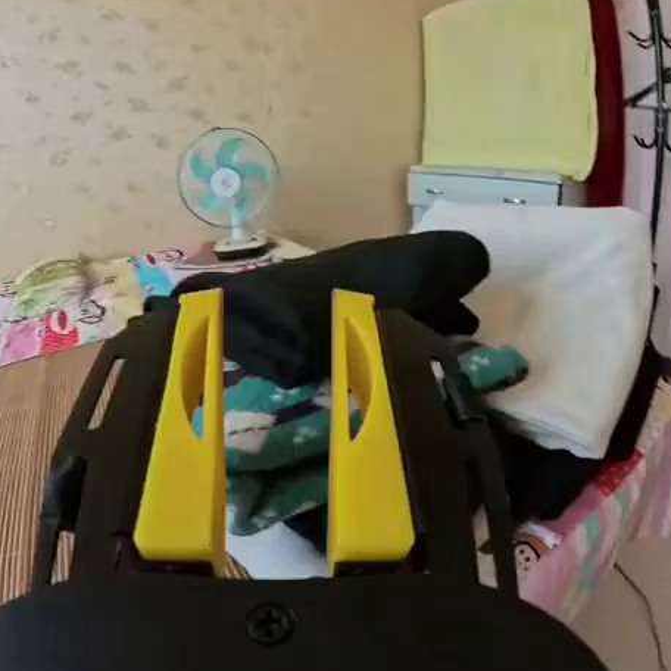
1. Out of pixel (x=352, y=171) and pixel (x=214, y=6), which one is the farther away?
pixel (x=352, y=171)
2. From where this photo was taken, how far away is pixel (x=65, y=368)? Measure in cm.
75
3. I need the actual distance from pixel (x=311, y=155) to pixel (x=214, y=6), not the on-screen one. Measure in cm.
75
